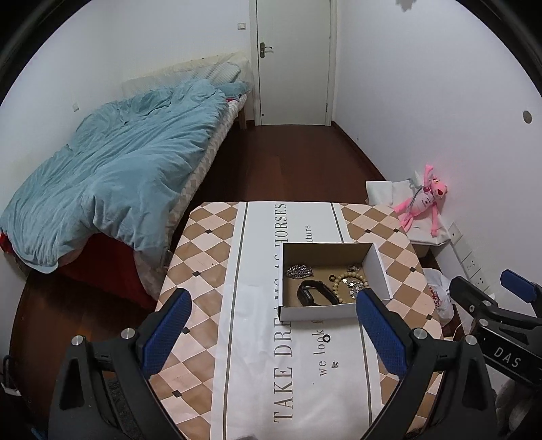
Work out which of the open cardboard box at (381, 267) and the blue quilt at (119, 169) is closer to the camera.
The open cardboard box.
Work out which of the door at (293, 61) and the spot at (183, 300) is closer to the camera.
The spot at (183, 300).
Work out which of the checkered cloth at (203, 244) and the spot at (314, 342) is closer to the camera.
The spot at (314, 342).
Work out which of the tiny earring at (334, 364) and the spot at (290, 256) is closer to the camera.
The tiny earring at (334, 364).
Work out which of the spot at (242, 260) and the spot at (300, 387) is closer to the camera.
The spot at (300, 387).
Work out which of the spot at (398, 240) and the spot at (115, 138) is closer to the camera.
The spot at (398, 240).
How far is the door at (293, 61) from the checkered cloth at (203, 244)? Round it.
226cm.
